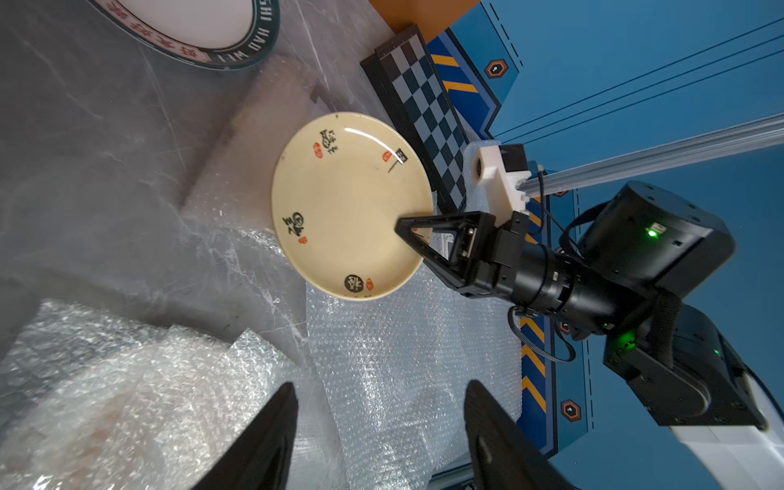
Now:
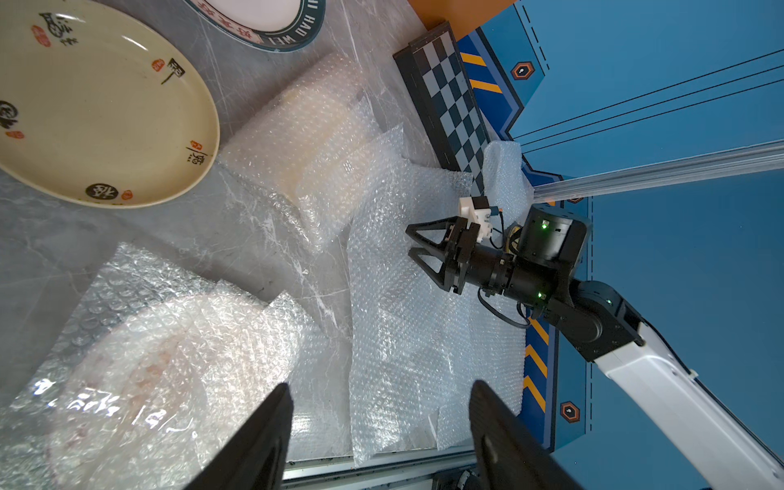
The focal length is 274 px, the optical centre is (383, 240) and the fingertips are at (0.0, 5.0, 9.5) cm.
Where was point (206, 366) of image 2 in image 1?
[162, 423]
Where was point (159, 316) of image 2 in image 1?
[101, 375]
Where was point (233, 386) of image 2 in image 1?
[196, 440]
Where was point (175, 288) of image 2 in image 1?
[118, 341]
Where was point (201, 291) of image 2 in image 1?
[151, 340]
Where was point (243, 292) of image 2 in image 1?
[201, 335]
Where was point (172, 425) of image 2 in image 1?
out of view
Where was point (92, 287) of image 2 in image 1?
[9, 356]
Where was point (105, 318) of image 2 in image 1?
[30, 388]
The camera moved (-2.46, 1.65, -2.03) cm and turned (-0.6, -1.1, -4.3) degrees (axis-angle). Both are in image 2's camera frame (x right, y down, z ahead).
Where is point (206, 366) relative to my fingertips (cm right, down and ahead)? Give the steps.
In image 1: (162, 423)
Lens distortion: small
Without the rotation = (162, 423) rotated by (0.6, 1.1, 4.3) degrees = (159, 400)
Disparity in x = 159 - 206 = -47 px
Pixels from centre = 159 - 383 = -224 px
Depth = (focal length × move right - pixels from centre × move ahead) / disparity = (274 × (-2.46) - (-224) × (-2.03)) / (-47) = (-674.04 - 454.72) / (-47) = -1128.76 / (-47) = 24.0 cm
Right of the camera ≈ -15.4 cm
Down from the camera ≈ 10.3 cm
From the fingertips = (right, down, depth) - fingertips = (-15.4, 10.3, 24.0) - (0.0, 5.0, 9.5) = (-15.4, 5.3, 14.5) cm
Would closing now pinch that exact spot? no
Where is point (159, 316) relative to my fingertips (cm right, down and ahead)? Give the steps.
In image 1: (101, 375)
Lens distortion: small
Without the rotation = (101, 375) rotated by (0.6, 1.1, 4.3) degrees = (104, 348)
Disparity in x = 104 - 159 = -55 px
Pixels from centre = 104 - 383 = -279 px
Depth = (focal length × move right - pixels from centre × move ahead) / disparity = (274 × (-2.46) - (-279) × (-2.03)) / (-55) = (-674.04 - 566.37) / (-55) = -1240.41 / (-55) = 22.6 cm
Right of the camera ≈ -18.4 cm
Down from the camera ≈ 5.8 cm
From the fingertips = (right, down, depth) - fingertips = (-18.4, 5.8, 22.6) - (0.0, 5.0, 9.5) = (-18.4, 0.8, 13.1) cm
Would closing now pinch that exact spot? no
